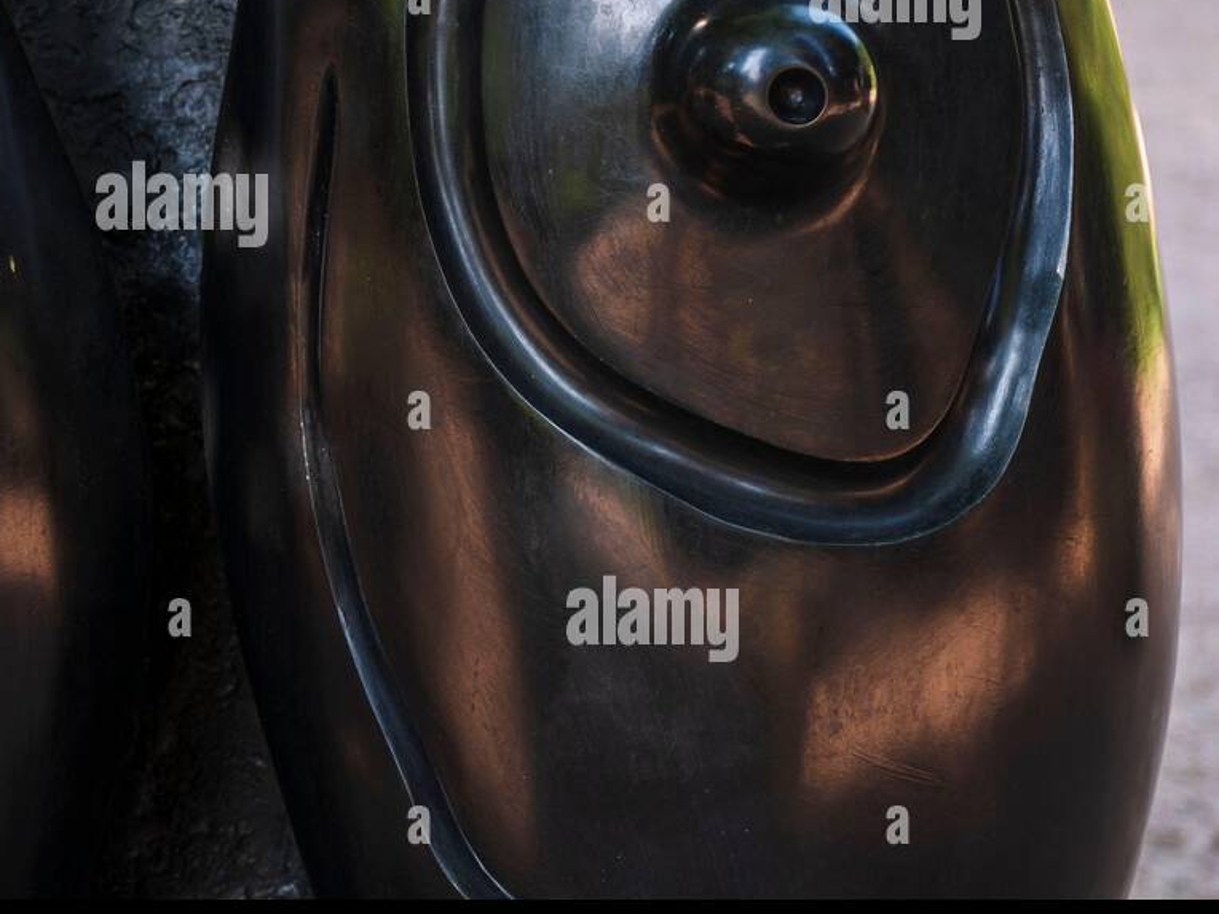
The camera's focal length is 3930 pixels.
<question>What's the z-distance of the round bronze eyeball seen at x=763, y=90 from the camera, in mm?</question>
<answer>1555mm.</answer>
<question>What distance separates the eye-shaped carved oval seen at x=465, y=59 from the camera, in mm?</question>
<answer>1610mm.</answer>
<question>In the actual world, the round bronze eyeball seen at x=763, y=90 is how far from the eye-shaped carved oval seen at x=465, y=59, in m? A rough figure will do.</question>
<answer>0.13m.</answer>
